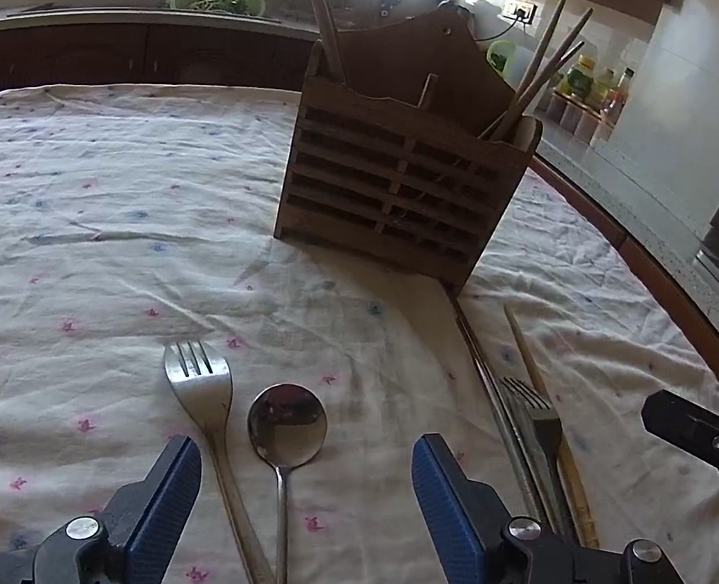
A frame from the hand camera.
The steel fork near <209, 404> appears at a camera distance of seventeen centimetres.
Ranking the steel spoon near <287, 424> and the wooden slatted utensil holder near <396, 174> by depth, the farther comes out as the wooden slatted utensil holder.
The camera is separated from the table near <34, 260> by twenty-one centimetres.
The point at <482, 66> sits twenty-nine centimetres from the camera.
